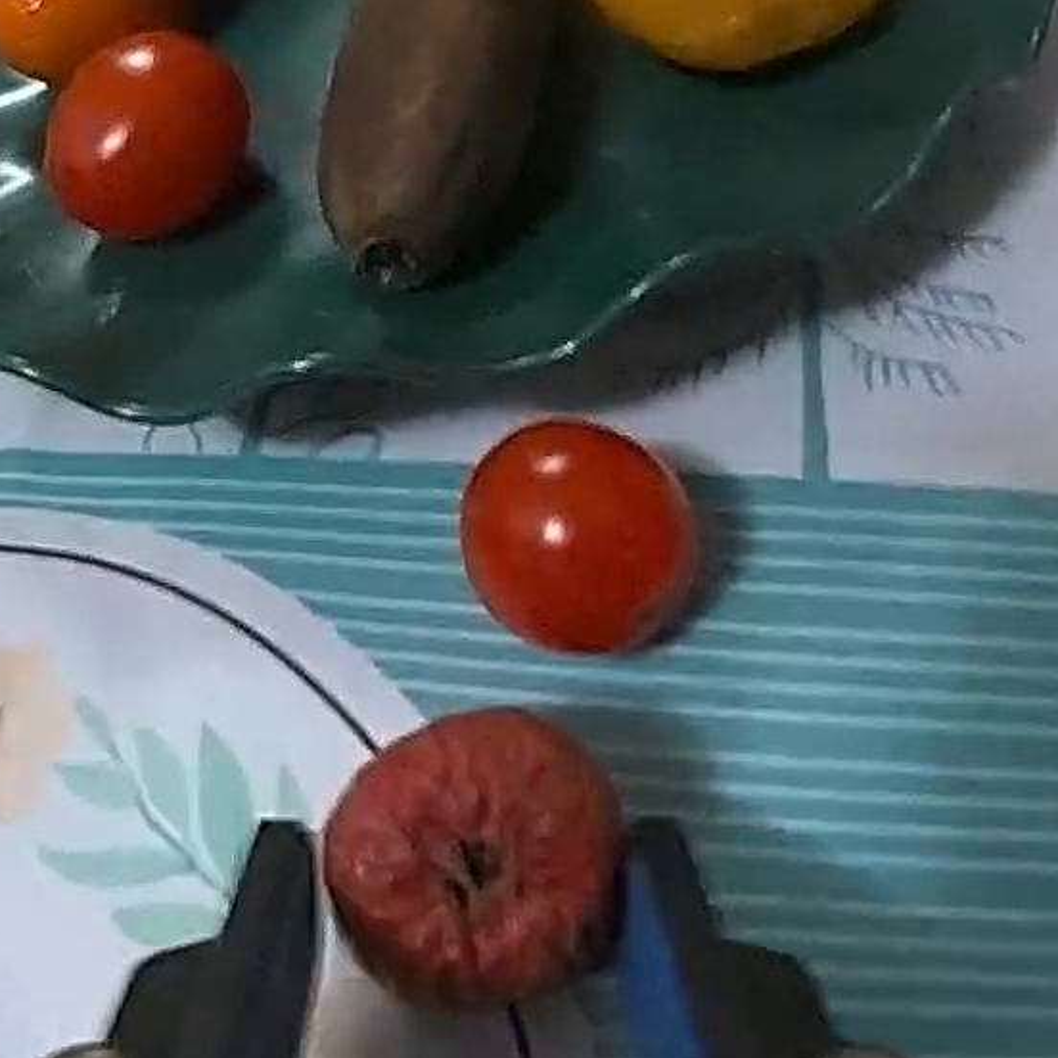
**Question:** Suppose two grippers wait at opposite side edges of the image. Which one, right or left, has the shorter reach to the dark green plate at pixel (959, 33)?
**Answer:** right

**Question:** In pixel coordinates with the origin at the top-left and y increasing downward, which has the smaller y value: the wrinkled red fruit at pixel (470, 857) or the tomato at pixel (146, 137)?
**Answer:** the tomato

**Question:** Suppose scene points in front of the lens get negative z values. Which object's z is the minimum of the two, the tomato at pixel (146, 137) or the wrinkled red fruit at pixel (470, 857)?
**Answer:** the tomato

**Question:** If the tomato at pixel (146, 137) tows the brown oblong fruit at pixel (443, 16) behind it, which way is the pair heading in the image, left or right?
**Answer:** left

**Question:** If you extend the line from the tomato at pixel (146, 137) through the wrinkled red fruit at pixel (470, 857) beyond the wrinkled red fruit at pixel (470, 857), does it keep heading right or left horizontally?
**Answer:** right

